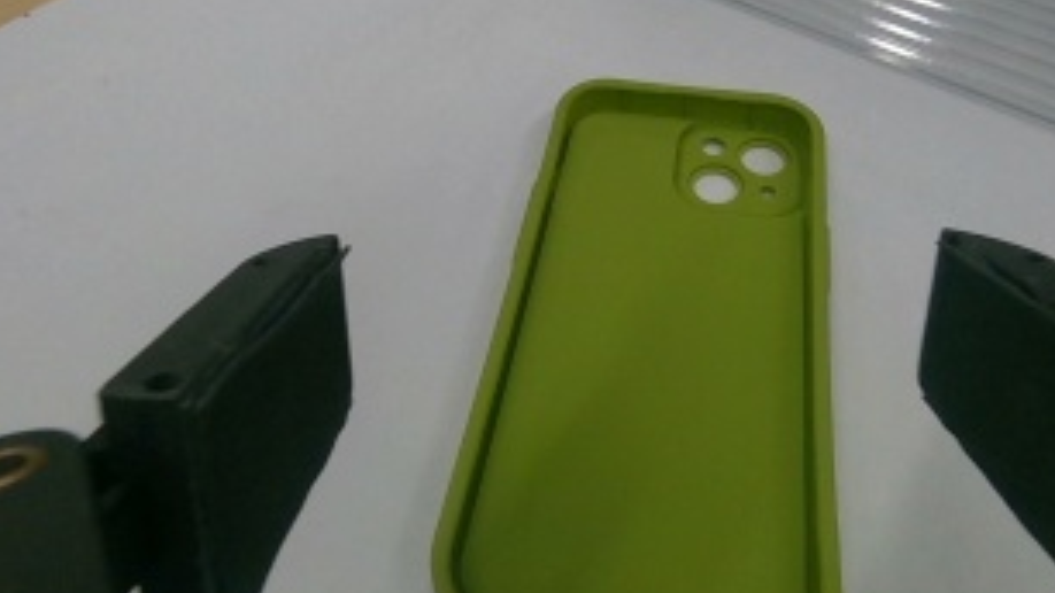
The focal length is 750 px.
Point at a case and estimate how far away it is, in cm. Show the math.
Position in the image: (656, 387)
Edges: (487, 362), (825, 362)
Apparent size = 825 - 487 = 338 px
Physical size ≈ 7.7 cm
Distance from the camera = focal length * physical size / apparent size = 750 * 7.7 / 338 = 17.1 cm
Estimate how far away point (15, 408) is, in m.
0.177
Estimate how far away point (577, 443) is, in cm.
16.5
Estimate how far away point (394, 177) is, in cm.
21.9
